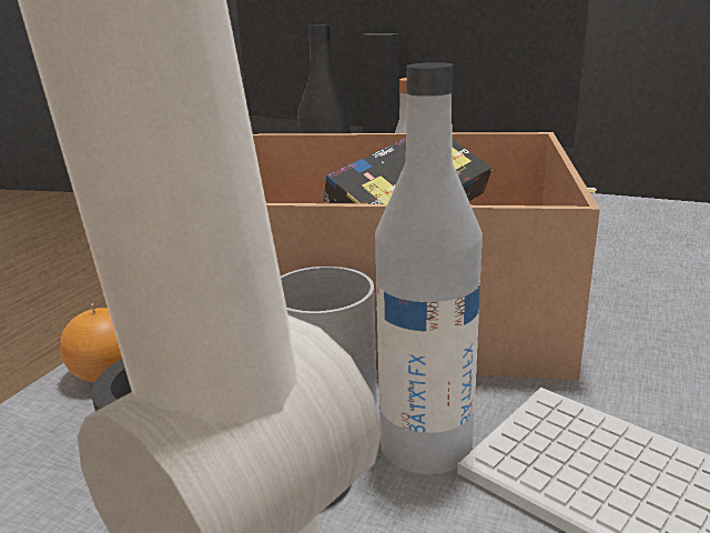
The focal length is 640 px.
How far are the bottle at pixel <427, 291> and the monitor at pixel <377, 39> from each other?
around 63.3 cm

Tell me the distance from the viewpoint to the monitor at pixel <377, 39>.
around 95.9 cm

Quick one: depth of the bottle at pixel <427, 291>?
around 43.6 cm

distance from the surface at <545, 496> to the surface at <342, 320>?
around 19.7 cm

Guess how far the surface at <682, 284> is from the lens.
around 78.3 cm

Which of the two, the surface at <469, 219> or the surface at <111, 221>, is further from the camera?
the surface at <469, 219>

